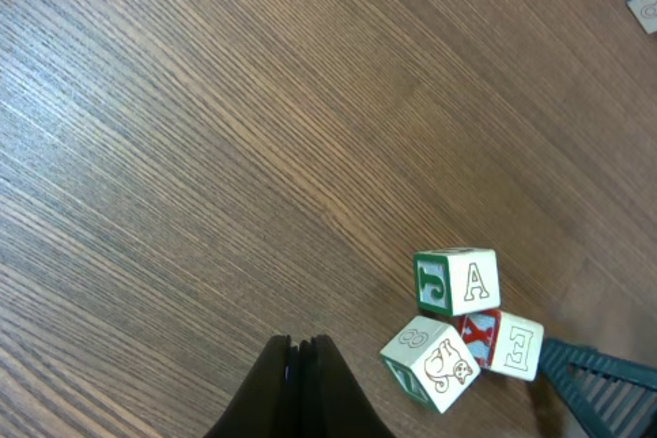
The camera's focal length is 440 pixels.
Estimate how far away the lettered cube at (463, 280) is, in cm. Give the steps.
True size ≈ 4.1 cm
Edges: (417, 285), (498, 277)
Size in the image = √((498 − 417)² + (285 − 277)²) = 81 px
Depth = focal length × true size / size in the image = 440 × 4.1 / 81 = 22.3 cm
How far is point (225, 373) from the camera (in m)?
0.202
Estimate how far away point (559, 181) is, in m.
0.286
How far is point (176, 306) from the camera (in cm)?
19.7
